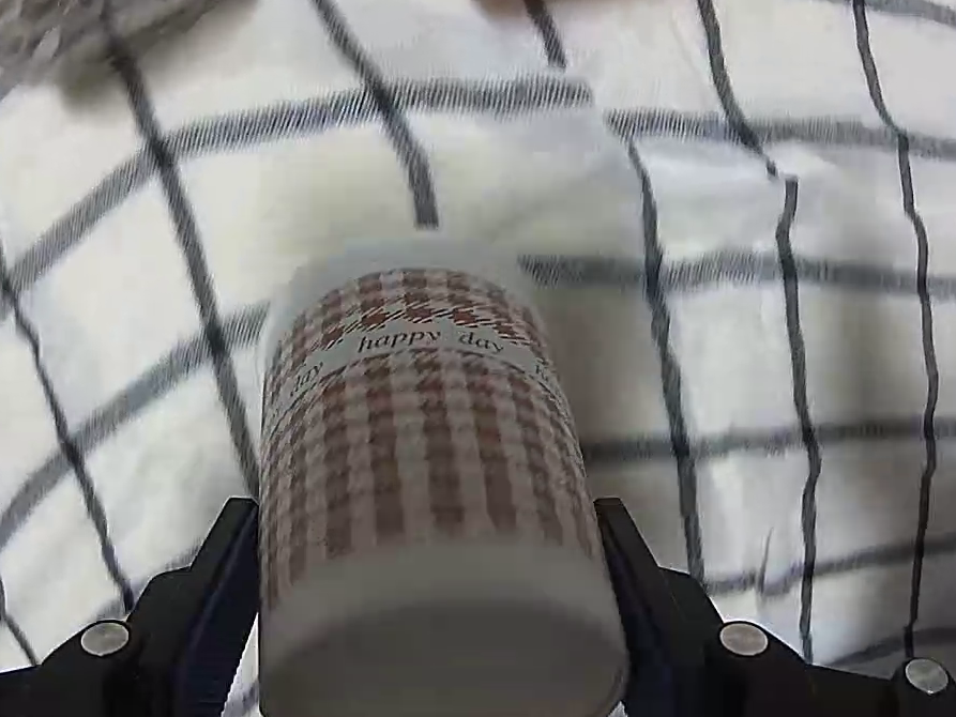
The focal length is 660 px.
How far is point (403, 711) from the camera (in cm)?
7.9
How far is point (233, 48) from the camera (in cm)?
15.6
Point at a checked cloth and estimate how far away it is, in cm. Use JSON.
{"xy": [802, 183], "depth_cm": 16.3}
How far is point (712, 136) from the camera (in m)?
0.161
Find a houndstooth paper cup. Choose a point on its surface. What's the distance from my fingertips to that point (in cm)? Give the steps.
Where the fingertips would meet: at (421, 519), depth ≈ 13.1 cm
Houndstooth paper cup: at (439, 628), depth ≈ 7.4 cm
Ahead = object depth - fingertip depth = 7.4 - 13.1 = -5.7 cm
Right of the fingertips ≈ 0.2 cm
Down from the fingertips ≈ -0.1 cm
Distance = √(ahead² + right² + down²) = √((-5.7)² + 0.2² + (-0.1)²) = 5.7 cm
